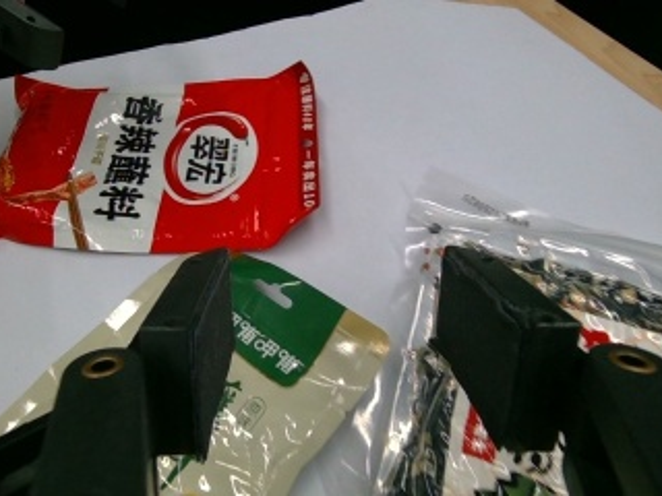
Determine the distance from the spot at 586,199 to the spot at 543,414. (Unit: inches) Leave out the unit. 10.4
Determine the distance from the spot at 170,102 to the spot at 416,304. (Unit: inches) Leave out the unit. 9.1
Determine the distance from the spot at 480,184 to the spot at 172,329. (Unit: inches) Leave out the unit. 10.6
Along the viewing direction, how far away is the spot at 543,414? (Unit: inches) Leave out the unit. 3.0
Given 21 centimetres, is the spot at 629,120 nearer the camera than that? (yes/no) no
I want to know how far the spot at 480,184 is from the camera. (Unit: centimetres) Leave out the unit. 30.2
